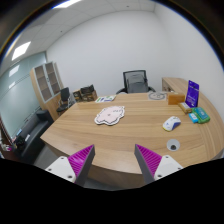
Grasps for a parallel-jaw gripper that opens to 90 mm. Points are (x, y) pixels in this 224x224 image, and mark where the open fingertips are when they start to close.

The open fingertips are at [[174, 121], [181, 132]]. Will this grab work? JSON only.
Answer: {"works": false, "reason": "finger_hits_object"}

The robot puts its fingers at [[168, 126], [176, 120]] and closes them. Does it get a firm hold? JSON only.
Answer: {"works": false, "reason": "too_narrow"}

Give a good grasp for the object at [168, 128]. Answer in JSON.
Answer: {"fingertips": [[164, 121], [177, 128]]}

